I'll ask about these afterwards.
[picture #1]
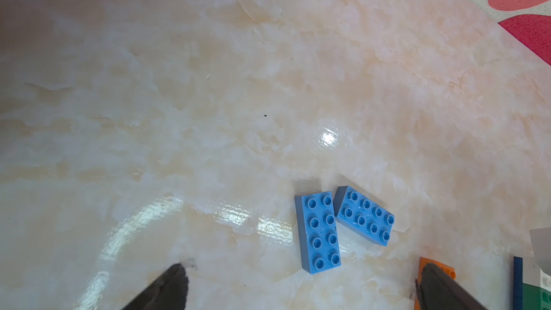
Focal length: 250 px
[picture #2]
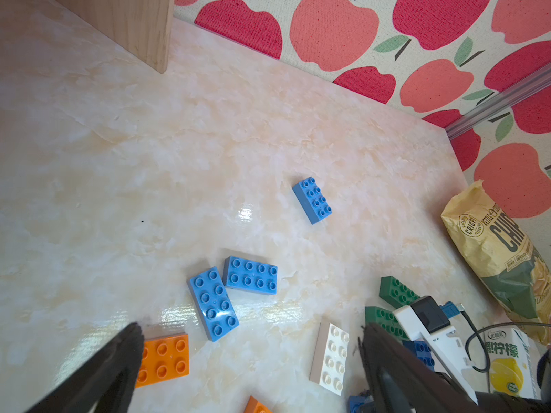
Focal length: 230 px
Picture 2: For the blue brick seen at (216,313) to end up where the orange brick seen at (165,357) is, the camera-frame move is 4 cm left, 3 cm down and 3 cm back.
